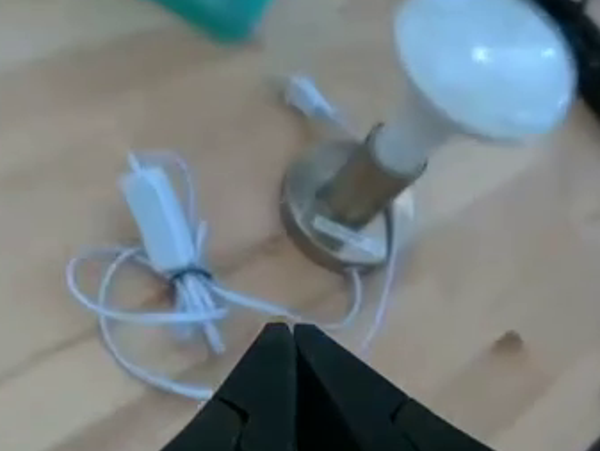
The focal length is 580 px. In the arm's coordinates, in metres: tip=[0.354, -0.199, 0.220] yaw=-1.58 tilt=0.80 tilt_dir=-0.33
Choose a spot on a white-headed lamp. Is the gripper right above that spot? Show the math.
White-headed lamp: at (470, 59)
Spot straight below the gripper: (127, 437)
Gap right in the picture ≈ 0.124 m
Gap up in the picture ≈ 0.154 m
Picture right, in the arm's axes = (cos(yaw), sin(yaw)) = (cos(-1.58), sin(-1.58)) = (-0.009, -1.000)
Picture up, in the arm's axes = (-sin(yaw), cos(yaw)) = (1.000, -0.009)
Move = gap right * picture right + gap up * picture up = 0.124 * (-0.009, -1.000) + 0.154 * (1.000, -0.009) = (0.153, -0.125) m
New position = tip + move = (0.354, -0.199) + (0.153, -0.125) = (0.507, -0.324) m
Length of the move = sqrt(0.153^2 + (-0.125)^2) = 0.198 m
Lined up (within 0.02 m)? 0.198 >= 0.02, so no
